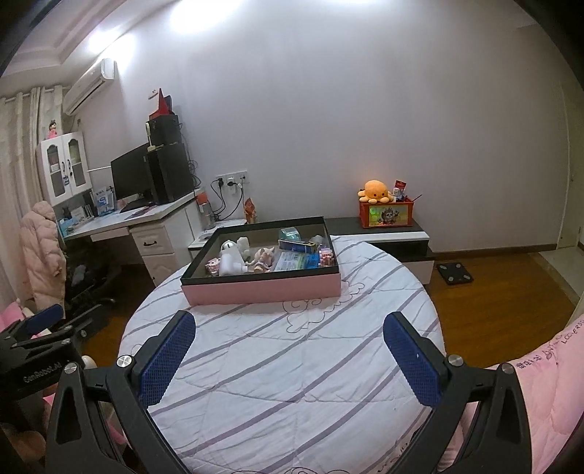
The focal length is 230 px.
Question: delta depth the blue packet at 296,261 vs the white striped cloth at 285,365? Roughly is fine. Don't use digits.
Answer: sixteen centimetres

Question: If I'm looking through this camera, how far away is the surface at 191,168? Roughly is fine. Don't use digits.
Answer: one hundred fifty centimetres

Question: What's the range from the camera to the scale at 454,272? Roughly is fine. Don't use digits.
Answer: one hundred thirty-five centimetres

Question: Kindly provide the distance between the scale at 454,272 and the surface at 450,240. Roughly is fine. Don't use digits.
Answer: twenty-nine centimetres

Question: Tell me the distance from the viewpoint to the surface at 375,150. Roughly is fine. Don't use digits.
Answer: one hundred twenty-nine centimetres

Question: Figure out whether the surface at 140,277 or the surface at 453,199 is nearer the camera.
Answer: the surface at 453,199

